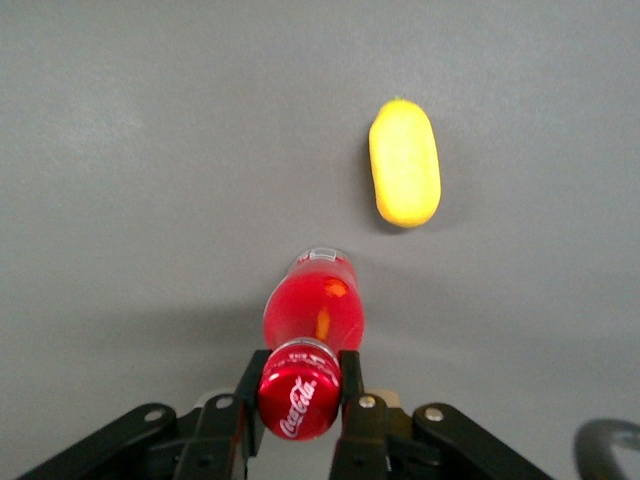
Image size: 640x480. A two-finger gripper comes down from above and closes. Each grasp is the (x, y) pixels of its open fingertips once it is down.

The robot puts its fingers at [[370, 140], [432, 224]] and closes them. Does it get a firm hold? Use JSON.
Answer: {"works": false, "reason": "finger_hits_object"}

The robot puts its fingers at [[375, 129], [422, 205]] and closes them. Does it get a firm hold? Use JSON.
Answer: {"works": false, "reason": "too_narrow"}

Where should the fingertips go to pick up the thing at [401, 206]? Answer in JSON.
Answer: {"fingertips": [[355, 174], [443, 160]]}

